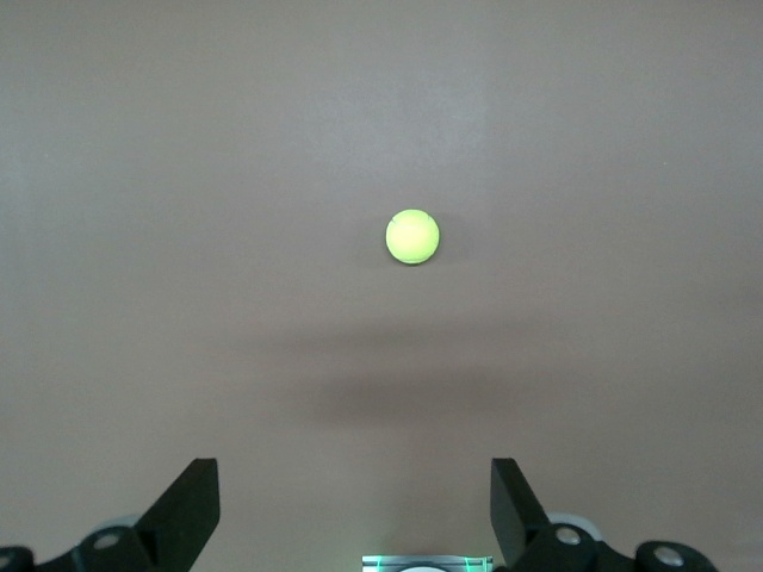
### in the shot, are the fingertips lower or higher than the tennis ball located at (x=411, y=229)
lower

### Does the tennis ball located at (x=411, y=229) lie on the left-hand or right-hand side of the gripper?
right

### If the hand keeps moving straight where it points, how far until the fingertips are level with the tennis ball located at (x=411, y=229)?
about 0.402 m

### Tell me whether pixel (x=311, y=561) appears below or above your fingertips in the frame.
below

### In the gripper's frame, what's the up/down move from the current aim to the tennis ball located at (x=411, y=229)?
up by 0.102 m

